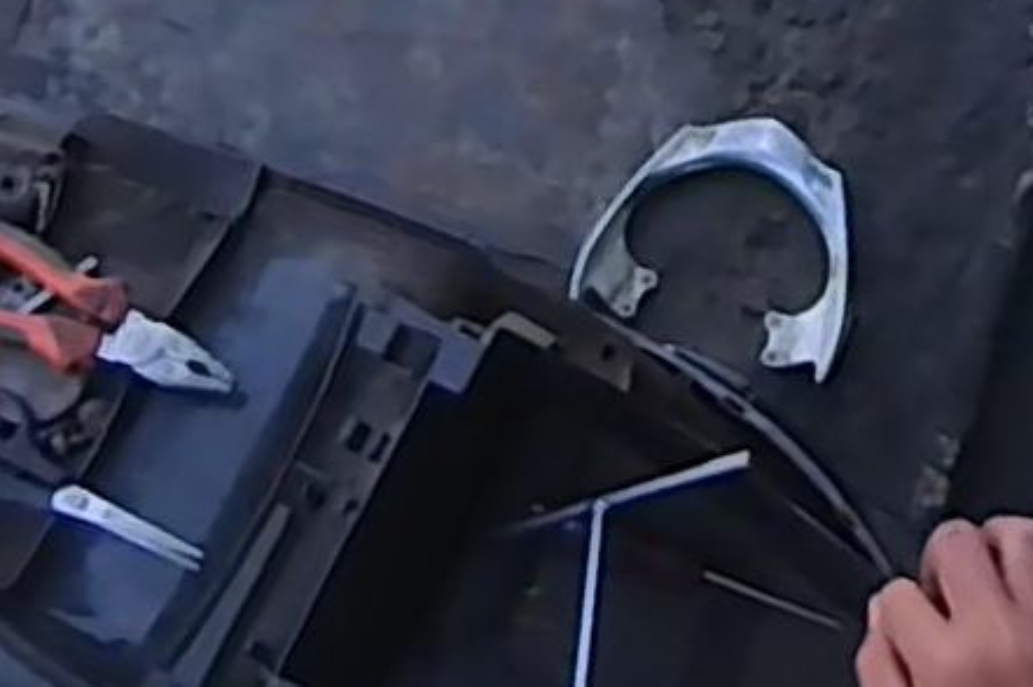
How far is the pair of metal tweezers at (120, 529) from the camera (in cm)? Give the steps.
Opposite edges: (52, 493), (203, 558)
Actual size across the view ≈ 7.8 cm
Apparent size = sqrt((203 - 52)^2 + (558 - 493)^2) = 164 px
Focal length ≈ 1480 px
Distance from the camera = focal length * actual size / apparent size = 1480 * 7.8 / 164 = 70.4 cm
